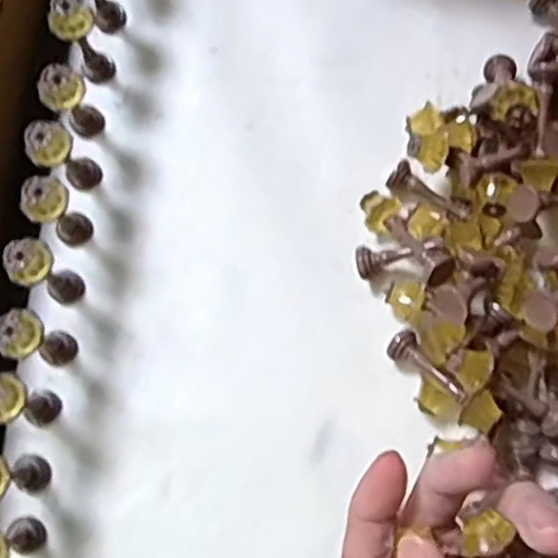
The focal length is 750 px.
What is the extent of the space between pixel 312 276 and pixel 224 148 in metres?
0.074

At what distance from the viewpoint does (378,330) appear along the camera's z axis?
0.331 metres

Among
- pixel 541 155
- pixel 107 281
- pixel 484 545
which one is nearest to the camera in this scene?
pixel 484 545

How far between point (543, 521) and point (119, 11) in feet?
0.964

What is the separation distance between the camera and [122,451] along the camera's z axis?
0.328 metres

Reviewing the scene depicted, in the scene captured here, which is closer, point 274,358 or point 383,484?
point 383,484

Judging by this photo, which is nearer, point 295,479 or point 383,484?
point 383,484

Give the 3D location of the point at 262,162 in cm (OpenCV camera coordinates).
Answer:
(-0.7, -5.5, 35.0)

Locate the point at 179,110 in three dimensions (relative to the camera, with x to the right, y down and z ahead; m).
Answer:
(-0.047, -0.080, 0.357)

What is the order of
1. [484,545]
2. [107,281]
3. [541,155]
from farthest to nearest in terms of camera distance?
1. [107,281]
2. [541,155]
3. [484,545]

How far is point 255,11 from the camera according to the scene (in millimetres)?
362

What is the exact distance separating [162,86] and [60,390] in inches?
5.85

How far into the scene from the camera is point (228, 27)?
362 millimetres

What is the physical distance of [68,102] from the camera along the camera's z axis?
0.315 meters

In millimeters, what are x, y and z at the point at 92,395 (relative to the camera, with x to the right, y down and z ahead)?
(-82, 51, 334)

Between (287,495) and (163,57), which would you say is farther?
(163,57)

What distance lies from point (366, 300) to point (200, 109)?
4.74 inches

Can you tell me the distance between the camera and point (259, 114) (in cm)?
35.6

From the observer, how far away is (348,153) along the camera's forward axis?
35.0 cm

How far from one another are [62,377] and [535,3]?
0.276 m

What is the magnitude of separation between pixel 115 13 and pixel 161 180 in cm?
8.7

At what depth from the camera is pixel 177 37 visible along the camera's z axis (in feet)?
1.191

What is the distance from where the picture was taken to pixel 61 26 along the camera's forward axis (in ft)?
1.045
